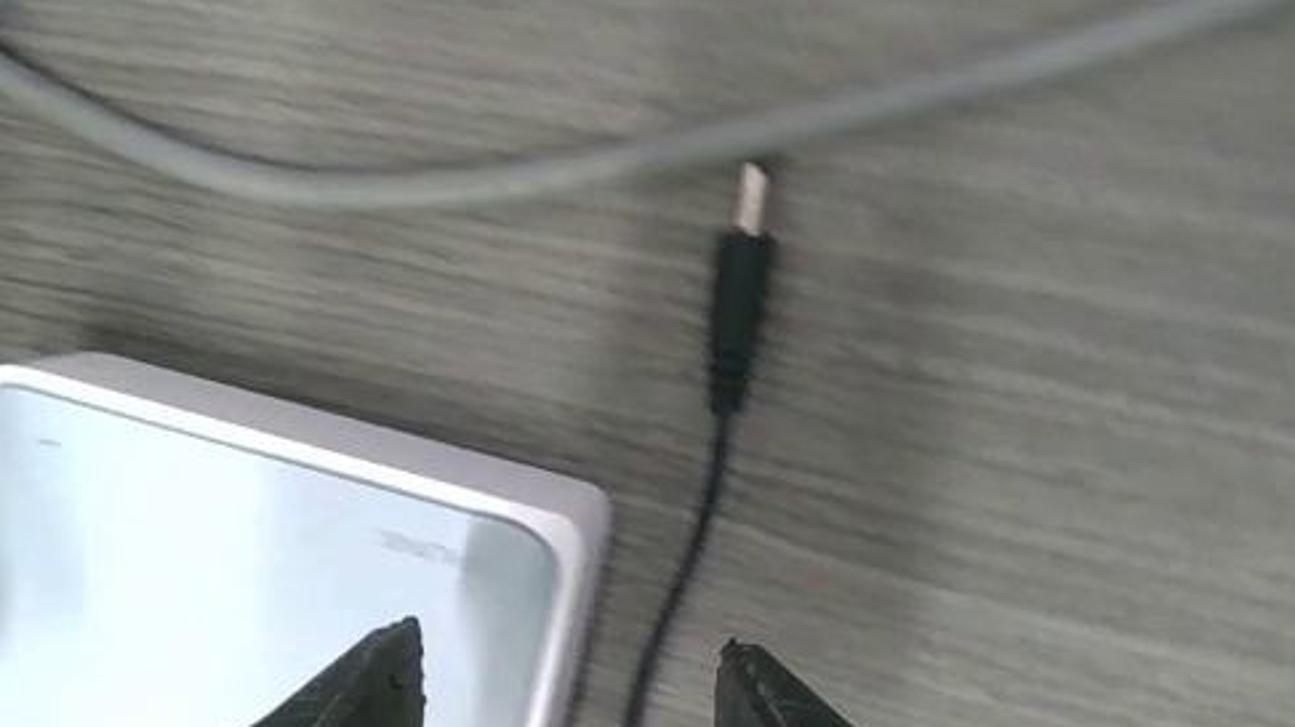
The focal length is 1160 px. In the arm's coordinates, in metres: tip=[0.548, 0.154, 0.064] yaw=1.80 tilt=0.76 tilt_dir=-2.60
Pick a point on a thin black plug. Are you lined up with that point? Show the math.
Thin black plug: at (750, 246)
Where the gripper would land, going straight down: (628, 594)
Gap right in the image ~ 0.019 m
Gap up in the image ~ 0.054 m
Image right, in the arm's axes = (cos(yaw), sin(yaw)) = (cos(1.80), sin(1.80)) = (-0.227, 0.974)
Image up, in the arm's axes = (-sin(yaw), cos(yaw)) = (-0.974, -0.227)
Move = gap right * image right + gap up * image up = 0.019 * (-0.227, 0.974) + 0.054 * (-0.974, -0.227) = (-0.057, 0.006) m
New position = tip + move = (0.548, 0.154) + (-0.057, 0.006) = (0.491, 0.160) m
Length of the move = sqrt((-0.057)**2 + 0.006**2) = 0.057 m
Lined up (within 0.02 m)? 0.057 >= 0.02, so no
